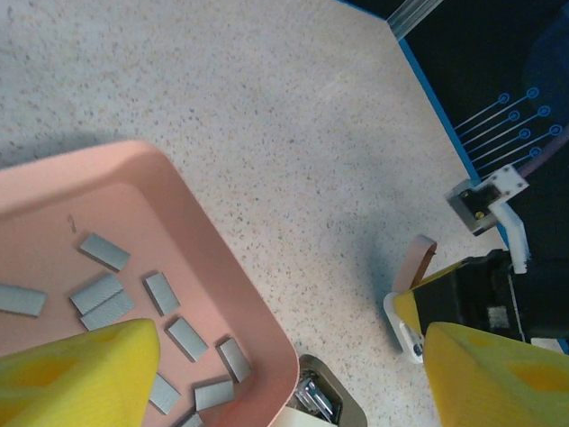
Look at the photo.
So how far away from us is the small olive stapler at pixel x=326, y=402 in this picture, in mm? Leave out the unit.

240

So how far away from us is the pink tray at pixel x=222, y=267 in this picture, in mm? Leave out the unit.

226

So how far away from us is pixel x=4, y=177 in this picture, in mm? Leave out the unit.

168

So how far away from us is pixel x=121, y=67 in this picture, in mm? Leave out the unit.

281

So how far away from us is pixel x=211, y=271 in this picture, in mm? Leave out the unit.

234

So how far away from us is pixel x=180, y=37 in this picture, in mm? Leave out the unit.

336

